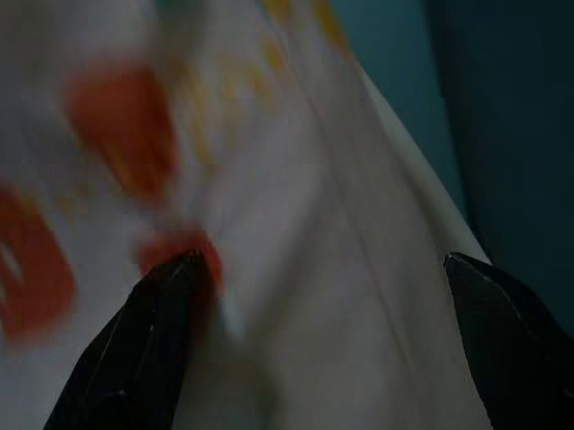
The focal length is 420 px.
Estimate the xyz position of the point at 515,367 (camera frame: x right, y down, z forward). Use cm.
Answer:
(4.5, 3.0, 8.3)

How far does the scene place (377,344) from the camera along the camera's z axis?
10.9 centimetres

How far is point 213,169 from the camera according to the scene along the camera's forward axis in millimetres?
114

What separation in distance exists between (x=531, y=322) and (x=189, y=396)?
0.081m

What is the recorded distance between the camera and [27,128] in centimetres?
10.6

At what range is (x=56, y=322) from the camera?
0.384 feet

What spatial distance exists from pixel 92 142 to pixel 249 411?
8.1 centimetres

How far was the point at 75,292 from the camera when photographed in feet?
0.372

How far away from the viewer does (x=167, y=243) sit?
11.4cm

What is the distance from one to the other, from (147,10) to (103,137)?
36mm

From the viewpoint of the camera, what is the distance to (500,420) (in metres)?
0.087

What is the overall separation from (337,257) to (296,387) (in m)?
0.035

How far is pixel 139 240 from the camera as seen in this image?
0.371ft

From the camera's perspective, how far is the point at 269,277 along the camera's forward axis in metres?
0.108

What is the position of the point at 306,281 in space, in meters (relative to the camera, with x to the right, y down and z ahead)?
(0.005, 0.017, 0.110)

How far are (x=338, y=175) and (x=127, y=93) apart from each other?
0.061 m

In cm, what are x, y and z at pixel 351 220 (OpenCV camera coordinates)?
(1.8, 0.1, 11.4)

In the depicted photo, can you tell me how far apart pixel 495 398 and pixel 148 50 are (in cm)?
11.9
